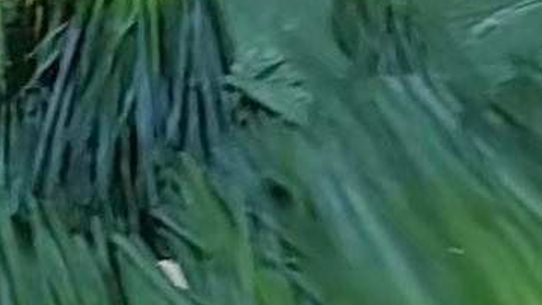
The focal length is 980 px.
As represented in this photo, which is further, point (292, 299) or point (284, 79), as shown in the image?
point (284, 79)

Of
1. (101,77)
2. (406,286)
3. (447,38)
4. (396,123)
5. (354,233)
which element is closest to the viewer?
(406,286)

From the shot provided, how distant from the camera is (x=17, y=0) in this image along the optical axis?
123.8cm

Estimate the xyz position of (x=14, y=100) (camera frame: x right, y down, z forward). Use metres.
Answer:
(-0.273, -0.055, 1.027)

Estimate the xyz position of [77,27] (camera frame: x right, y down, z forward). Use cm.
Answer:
(-21.8, -14.0, 109.1)

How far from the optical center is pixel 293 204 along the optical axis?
0.710 metres

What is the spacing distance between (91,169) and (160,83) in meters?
0.163

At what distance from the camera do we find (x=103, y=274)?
0.782 metres

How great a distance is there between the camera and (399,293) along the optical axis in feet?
1.934

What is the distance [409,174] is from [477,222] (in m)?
0.072

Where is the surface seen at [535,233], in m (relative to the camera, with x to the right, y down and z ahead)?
(0.163, 0.050, 0.621)

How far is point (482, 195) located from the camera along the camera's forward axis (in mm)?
640

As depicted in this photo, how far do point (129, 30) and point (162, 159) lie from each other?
208 mm

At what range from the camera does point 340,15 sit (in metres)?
1.172

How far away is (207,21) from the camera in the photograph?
109.1 cm

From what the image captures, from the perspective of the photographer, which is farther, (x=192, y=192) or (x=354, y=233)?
(x=192, y=192)

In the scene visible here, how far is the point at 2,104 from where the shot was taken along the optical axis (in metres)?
1.033

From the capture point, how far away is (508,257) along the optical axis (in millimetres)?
590

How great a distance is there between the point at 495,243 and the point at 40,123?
0.526 meters

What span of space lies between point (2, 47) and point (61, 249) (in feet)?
1.409

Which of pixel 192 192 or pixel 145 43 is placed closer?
pixel 192 192

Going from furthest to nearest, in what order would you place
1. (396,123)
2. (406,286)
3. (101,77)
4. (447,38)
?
(447,38)
(101,77)
(396,123)
(406,286)

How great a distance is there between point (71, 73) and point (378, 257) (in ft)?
1.643
